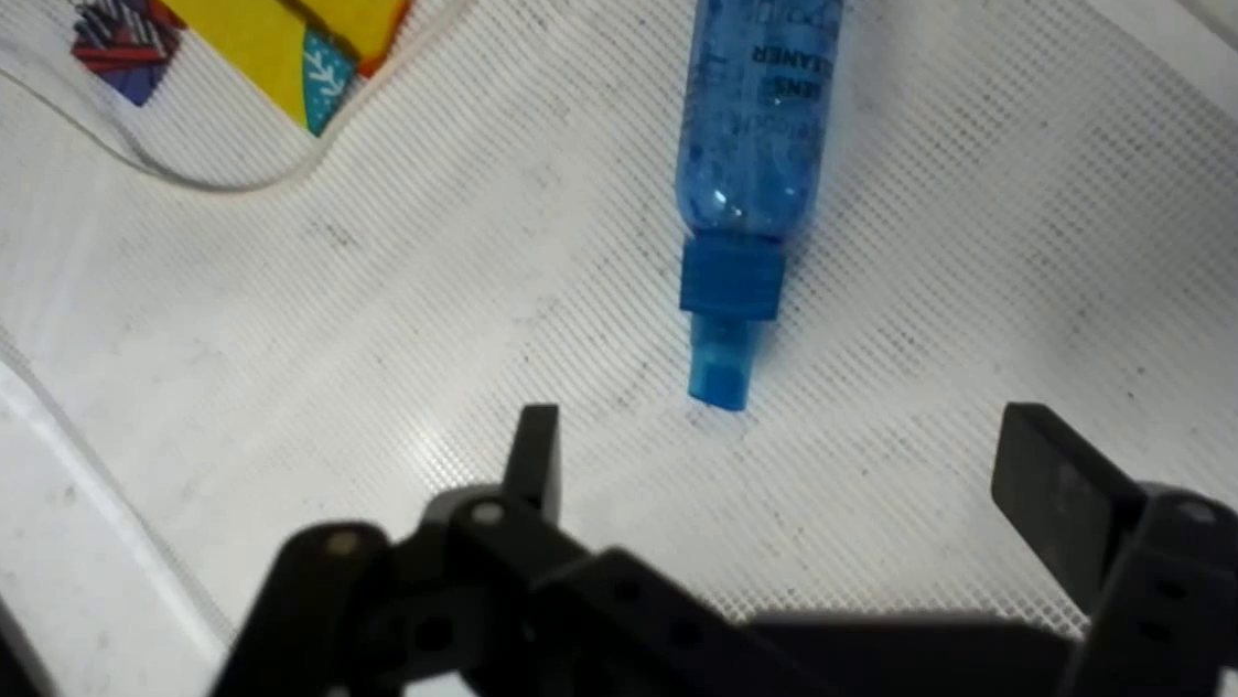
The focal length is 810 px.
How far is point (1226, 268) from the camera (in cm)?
16.8
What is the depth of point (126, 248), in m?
0.249
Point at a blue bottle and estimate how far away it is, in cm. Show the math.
Position in the image: (763, 132)
Edges: (678, 164), (817, 181)
Apparent size = √((817 - 678)² + (181 - 164)²) = 140 px
Real size ≈ 3.1 cm
Depth = focal length · real size / apparent size = 810 · 3.1 / 140 = 17.9 cm
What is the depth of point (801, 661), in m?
0.087
